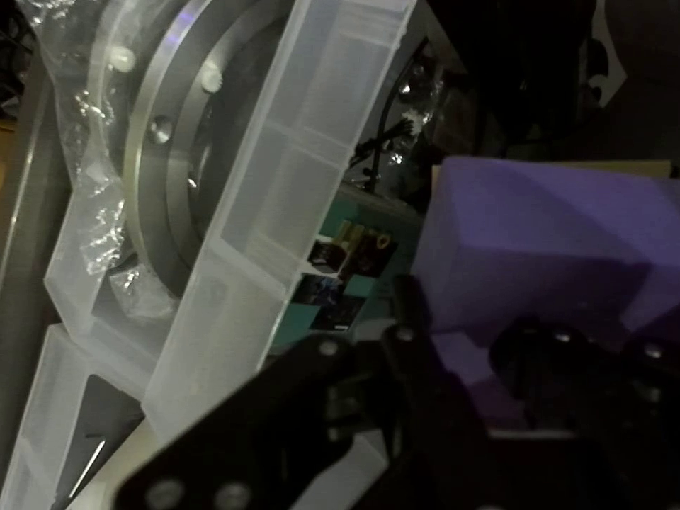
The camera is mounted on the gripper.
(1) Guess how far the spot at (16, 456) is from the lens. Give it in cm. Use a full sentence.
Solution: Relative to the camera, the spot at (16, 456) sits at a depth of 33 centimetres.
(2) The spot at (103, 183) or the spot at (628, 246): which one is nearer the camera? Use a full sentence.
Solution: Between the spot at (103, 183) and the spot at (628, 246), the one that comes first in depth is the spot at (628, 246).
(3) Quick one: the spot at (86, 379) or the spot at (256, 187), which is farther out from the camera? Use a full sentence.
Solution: Measured from the camera, the farther of the spot at (256, 187) and the spot at (86, 379) is the spot at (86, 379).
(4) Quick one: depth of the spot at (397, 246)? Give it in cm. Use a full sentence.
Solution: The picture puts the spot at (397, 246) at a depth of 26 centimetres.
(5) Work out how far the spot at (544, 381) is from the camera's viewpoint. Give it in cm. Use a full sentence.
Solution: Measured from the camera, the spot at (544, 381) is 13 centimetres away.
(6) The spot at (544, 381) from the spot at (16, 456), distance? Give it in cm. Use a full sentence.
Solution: The vector from the spot at (544, 381) to the spot at (16, 456) has a length of 34 centimetres.
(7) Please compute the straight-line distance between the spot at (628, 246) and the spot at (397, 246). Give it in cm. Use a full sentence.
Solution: The 3D distance between the spot at (628, 246) and the spot at (397, 246) comes to 14 centimetres.
